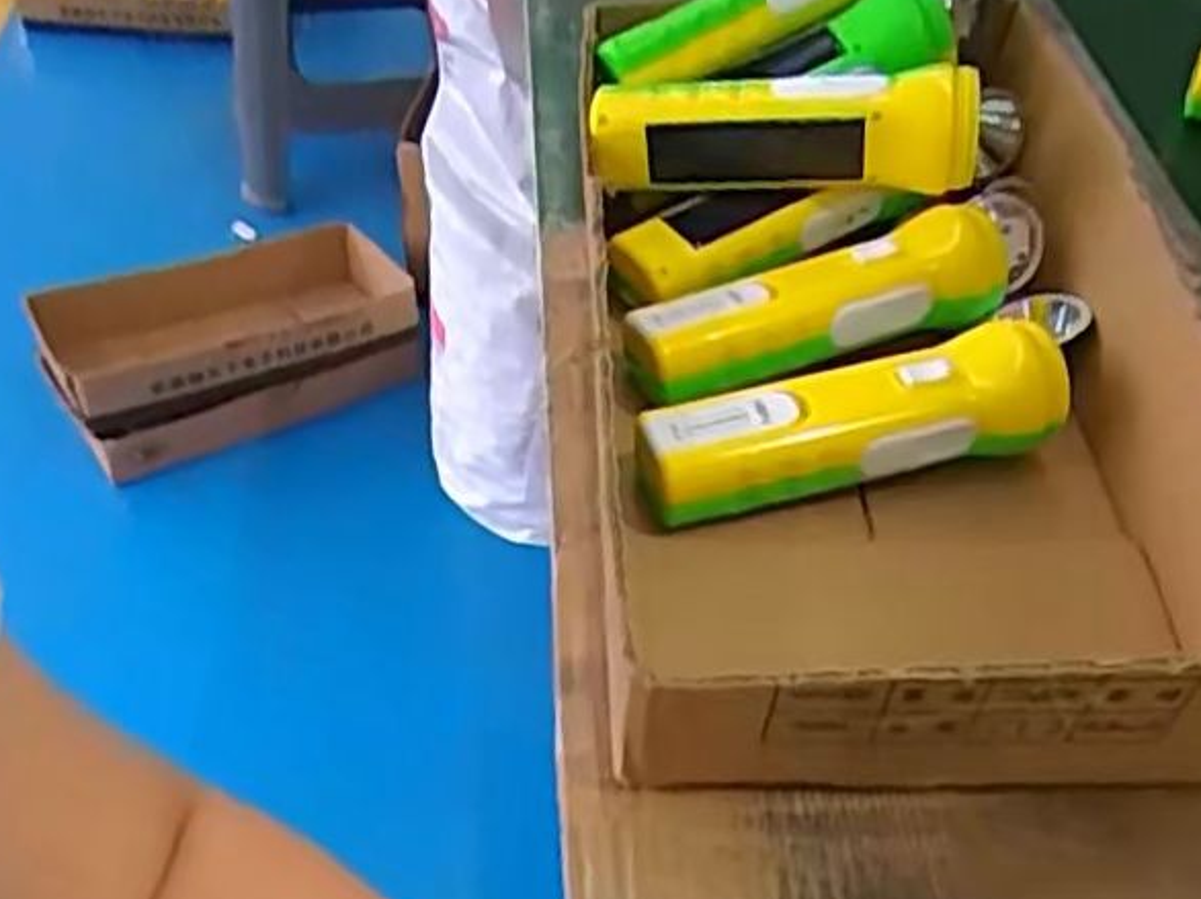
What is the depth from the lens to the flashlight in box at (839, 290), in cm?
53.4
